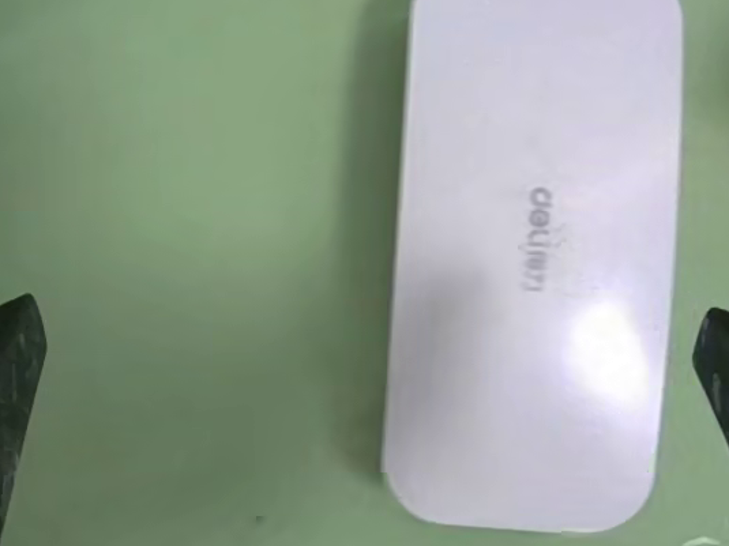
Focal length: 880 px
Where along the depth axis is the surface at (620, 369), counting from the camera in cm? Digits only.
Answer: 19.5
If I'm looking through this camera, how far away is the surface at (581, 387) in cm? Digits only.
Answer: 19.5
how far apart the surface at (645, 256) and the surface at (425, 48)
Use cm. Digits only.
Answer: 6.7
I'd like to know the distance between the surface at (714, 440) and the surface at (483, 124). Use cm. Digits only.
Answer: 10.0
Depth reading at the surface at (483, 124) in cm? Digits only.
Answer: 20.0
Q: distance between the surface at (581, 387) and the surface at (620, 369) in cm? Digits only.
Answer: 0.9
